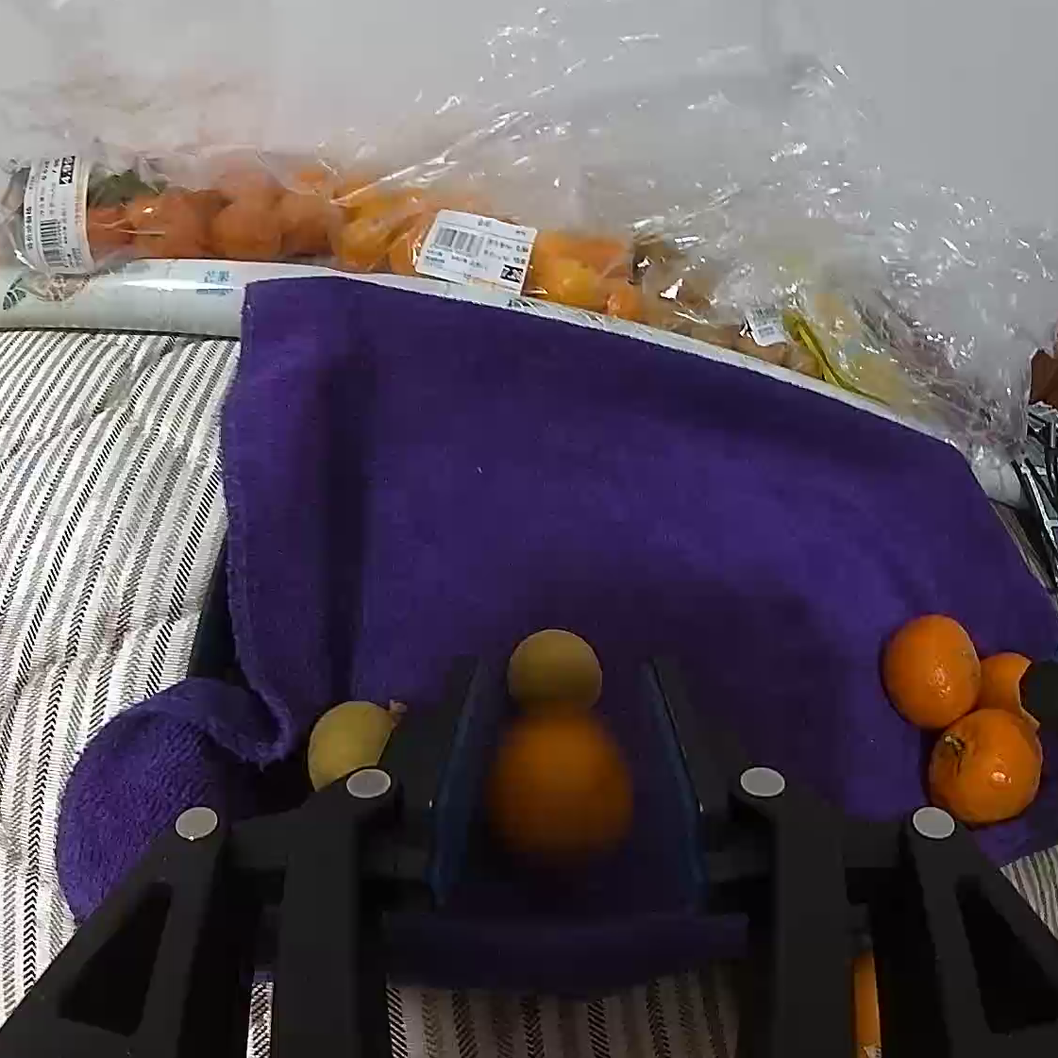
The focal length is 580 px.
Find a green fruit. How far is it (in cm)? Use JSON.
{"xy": [554, 669], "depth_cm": 13.1}
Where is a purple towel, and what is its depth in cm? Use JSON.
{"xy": [449, 478], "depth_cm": 19.1}
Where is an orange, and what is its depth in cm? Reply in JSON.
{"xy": [932, 673], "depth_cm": 16.7}
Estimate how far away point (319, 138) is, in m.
0.235
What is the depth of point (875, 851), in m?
0.063
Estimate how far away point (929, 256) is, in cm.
29.3
